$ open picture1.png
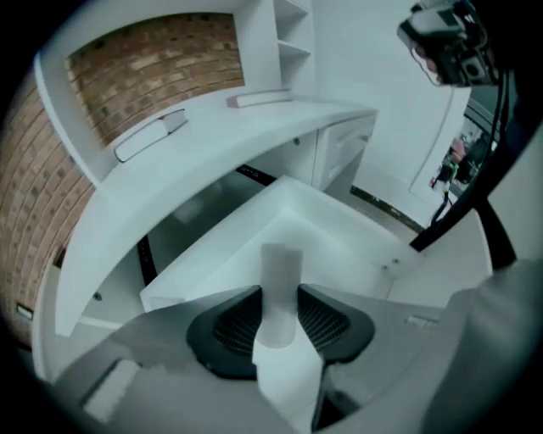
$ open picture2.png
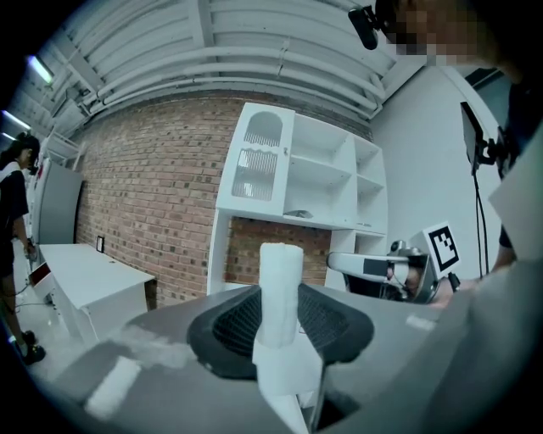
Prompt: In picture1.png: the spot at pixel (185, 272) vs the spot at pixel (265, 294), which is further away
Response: The spot at pixel (185, 272).

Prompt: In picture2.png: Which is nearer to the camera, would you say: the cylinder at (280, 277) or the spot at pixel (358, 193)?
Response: The cylinder at (280, 277).

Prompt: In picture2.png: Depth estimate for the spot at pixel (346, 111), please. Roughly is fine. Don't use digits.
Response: One hundred six centimetres.

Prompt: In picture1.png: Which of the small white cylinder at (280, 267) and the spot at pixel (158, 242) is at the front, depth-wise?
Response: The small white cylinder at (280, 267).

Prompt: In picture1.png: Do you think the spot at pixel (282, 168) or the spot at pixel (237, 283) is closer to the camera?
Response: The spot at pixel (237, 283).

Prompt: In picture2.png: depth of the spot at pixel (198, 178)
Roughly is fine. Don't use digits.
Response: Eighty-two centimetres.

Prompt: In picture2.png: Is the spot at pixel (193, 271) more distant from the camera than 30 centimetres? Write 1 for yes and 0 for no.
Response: 1

